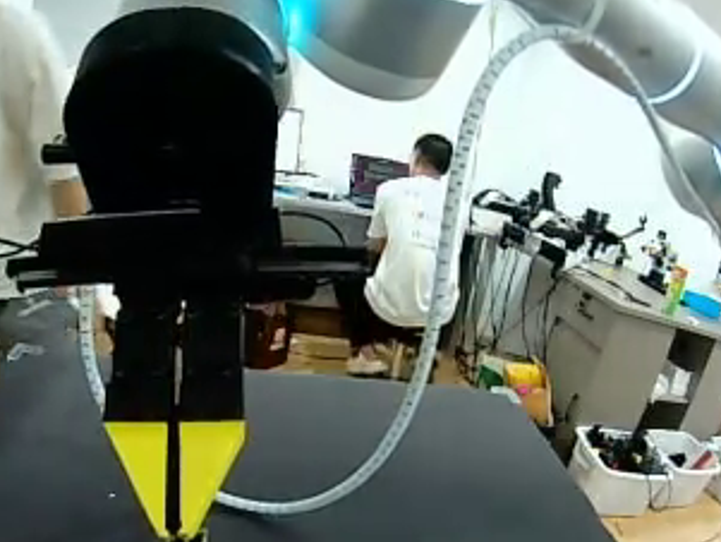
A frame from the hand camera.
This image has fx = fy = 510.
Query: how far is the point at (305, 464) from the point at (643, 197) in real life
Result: 3.367 m.
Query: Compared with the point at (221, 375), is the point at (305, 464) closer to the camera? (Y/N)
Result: N.
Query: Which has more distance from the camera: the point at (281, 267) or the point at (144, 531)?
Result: The point at (144, 531).
